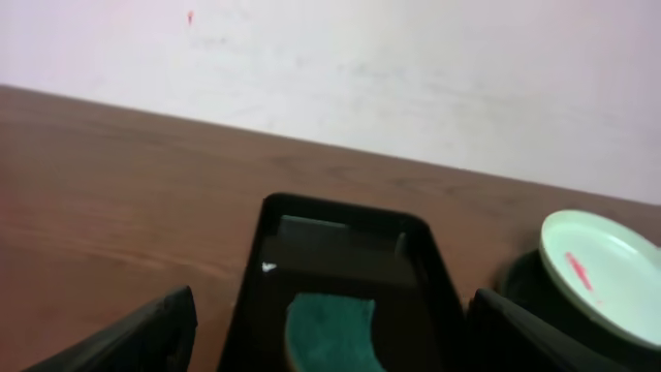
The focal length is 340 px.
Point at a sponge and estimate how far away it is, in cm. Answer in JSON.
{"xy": [328, 319], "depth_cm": 27.4}
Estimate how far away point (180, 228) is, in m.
0.35
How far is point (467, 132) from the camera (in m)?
0.61
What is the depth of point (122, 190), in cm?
38.3
